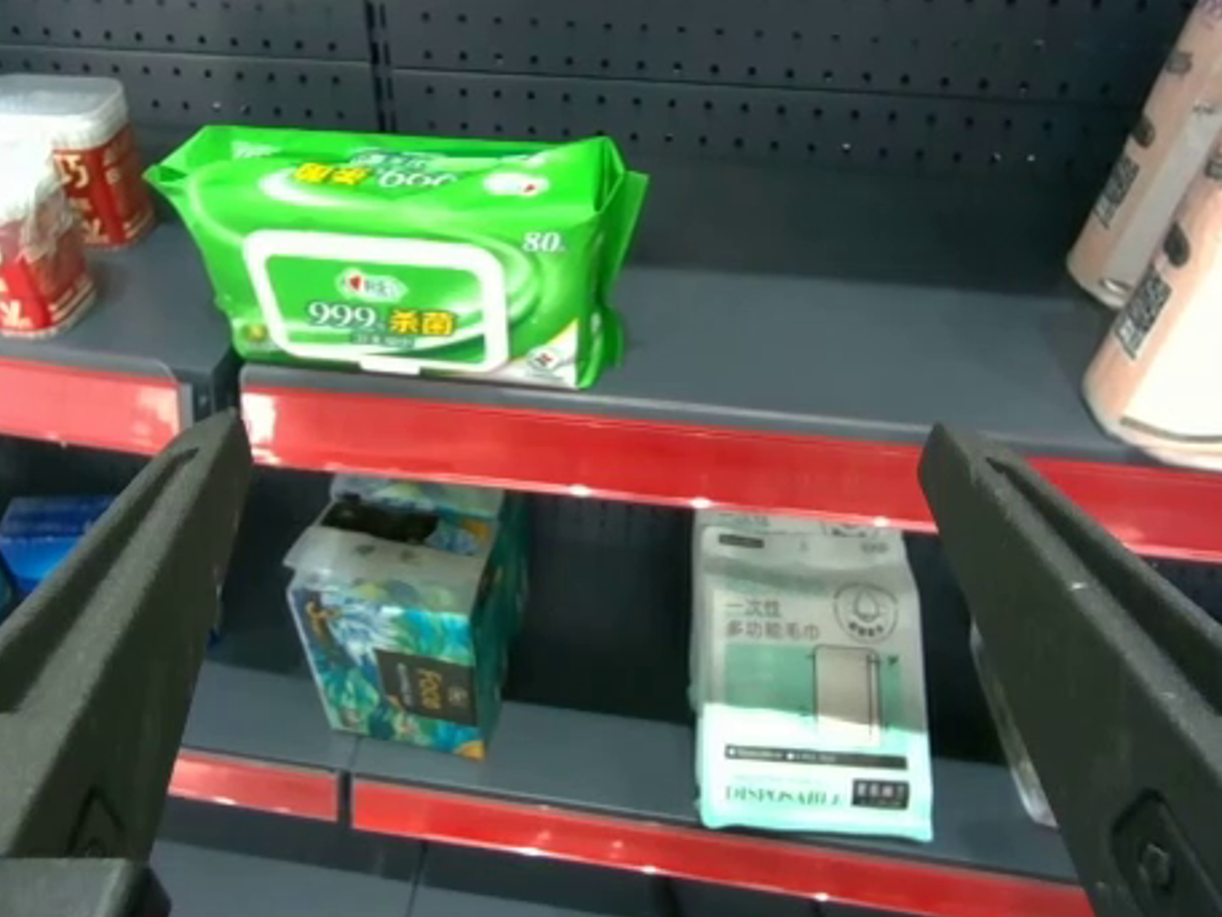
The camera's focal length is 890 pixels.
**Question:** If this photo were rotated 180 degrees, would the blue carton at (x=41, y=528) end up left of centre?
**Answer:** no

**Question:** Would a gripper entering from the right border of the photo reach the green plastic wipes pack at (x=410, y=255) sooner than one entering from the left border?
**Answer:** no

